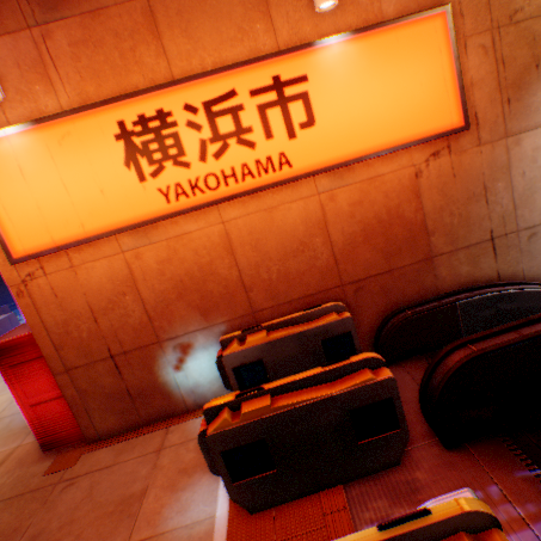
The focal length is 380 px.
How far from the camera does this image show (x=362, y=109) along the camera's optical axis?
5275 mm

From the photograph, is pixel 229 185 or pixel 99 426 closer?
pixel 229 185

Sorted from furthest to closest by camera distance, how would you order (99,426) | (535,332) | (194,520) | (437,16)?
1. (99,426)
2. (437,16)
3. (194,520)
4. (535,332)

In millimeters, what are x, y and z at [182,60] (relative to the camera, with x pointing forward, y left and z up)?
(5278, 1155, 2816)

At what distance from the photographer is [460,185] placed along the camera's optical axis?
226 inches

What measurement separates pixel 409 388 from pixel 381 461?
140cm

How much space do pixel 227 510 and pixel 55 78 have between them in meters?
5.74

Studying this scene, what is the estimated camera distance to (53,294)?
19.5 ft

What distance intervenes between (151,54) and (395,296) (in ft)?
16.3

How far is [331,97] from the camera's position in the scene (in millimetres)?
5234

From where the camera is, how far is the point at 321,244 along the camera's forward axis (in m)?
5.88

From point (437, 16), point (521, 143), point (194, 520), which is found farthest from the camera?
point (521, 143)

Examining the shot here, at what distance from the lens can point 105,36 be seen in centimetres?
520

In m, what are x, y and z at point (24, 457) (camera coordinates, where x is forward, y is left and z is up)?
(6.75, 4.08, -3.15)

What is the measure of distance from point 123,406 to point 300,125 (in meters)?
5.15

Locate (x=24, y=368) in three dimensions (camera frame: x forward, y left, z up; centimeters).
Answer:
(636, 383, -155)

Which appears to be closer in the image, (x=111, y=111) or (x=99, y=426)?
(x=111, y=111)

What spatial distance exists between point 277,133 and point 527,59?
3.87 metres

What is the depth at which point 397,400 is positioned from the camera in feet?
12.4

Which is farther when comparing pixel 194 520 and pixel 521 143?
pixel 521 143

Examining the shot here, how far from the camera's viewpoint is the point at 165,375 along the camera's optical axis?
6.29 meters

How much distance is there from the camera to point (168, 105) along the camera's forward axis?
5.22 meters

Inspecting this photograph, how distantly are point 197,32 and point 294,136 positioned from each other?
1.83m
